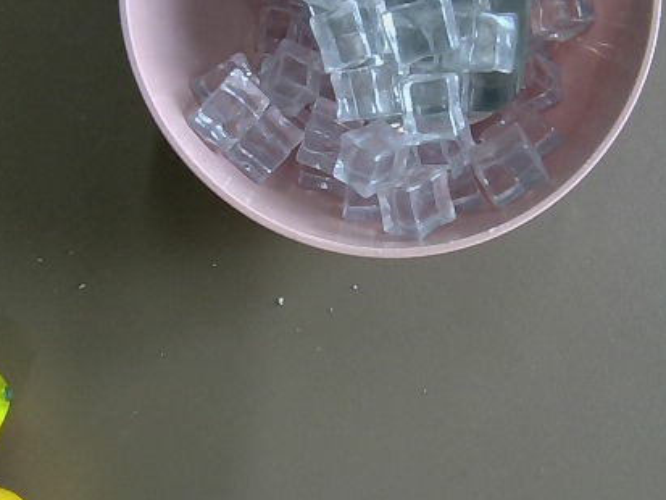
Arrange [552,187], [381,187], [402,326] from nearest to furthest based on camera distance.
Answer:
[552,187] < [381,187] < [402,326]

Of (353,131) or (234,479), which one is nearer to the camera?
(353,131)

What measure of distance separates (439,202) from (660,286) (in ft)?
0.47

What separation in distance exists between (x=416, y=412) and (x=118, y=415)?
0.478 ft

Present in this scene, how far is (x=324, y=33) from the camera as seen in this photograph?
0.28 m

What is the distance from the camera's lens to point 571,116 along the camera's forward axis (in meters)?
0.30

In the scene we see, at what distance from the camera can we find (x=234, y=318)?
36.7 cm

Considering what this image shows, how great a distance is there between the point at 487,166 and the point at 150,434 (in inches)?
8.22

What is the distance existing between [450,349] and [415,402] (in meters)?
0.03

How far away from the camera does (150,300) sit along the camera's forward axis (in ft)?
1.21

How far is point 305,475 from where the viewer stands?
0.37 meters

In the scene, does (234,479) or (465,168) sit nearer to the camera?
(465,168)

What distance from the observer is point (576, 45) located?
12.24 inches

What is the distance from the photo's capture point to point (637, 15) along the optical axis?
27.3 centimetres

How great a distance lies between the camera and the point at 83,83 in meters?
0.37

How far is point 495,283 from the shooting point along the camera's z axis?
362 millimetres

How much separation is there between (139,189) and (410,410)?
6.72 inches

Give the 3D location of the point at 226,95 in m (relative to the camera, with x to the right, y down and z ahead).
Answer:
(-0.042, -0.061, 0.293)

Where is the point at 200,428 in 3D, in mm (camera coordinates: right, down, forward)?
(-64, 87, 368)

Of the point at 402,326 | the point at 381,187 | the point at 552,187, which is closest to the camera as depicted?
the point at 552,187

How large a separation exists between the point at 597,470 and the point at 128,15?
29.4 cm

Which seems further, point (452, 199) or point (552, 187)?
point (452, 199)

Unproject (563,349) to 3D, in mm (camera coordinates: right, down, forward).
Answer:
(112, 48, 362)
